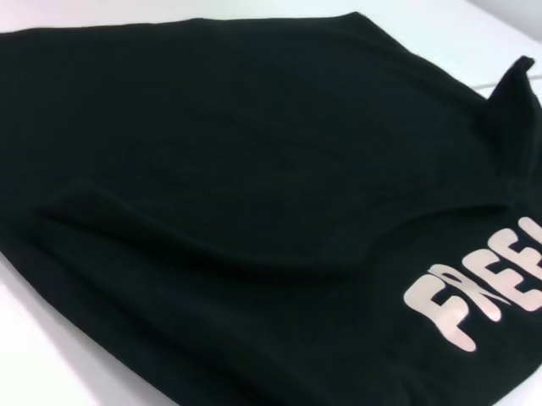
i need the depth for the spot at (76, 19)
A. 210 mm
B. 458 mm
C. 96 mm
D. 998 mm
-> B
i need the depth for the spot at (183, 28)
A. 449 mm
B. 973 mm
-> A
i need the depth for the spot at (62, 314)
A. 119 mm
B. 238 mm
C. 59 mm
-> B
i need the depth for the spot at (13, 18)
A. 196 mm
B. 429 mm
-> B
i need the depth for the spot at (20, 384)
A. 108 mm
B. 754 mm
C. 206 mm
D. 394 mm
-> C
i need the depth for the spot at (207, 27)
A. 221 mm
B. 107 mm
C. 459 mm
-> C
